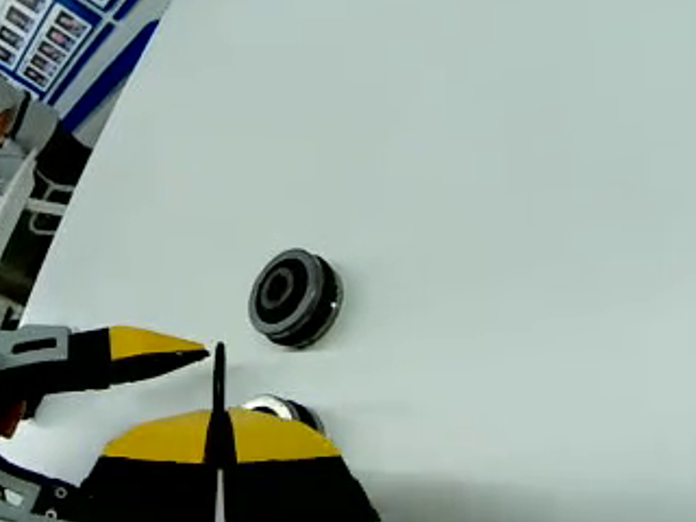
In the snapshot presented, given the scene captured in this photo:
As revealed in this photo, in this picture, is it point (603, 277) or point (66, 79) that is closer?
point (603, 277)

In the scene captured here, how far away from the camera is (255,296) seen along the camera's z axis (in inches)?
8.42

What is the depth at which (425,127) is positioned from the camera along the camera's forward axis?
21.8 cm

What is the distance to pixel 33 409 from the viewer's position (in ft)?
1.212

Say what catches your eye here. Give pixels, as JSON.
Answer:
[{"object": "thin black rubber ring", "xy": [220, 388]}]

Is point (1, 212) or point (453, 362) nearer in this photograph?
point (453, 362)

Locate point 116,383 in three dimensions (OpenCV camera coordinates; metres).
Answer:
(-0.113, 0.066, 0.207)

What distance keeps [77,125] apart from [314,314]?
3.923 metres

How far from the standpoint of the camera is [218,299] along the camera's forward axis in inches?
10.43

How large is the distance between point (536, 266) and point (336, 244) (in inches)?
4.01

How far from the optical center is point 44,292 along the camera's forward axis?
523 millimetres

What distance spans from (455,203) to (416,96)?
74mm

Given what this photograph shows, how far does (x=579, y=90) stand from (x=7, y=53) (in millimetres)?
3747

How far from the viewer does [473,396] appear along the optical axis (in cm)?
14.9

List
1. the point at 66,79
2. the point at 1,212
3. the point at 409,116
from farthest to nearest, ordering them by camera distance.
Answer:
the point at 66,79 > the point at 1,212 > the point at 409,116

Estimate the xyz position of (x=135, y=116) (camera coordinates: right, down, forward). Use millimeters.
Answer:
(-304, -210, 595)

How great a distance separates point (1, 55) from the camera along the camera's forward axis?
8.133ft

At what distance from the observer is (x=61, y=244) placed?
56.4 centimetres
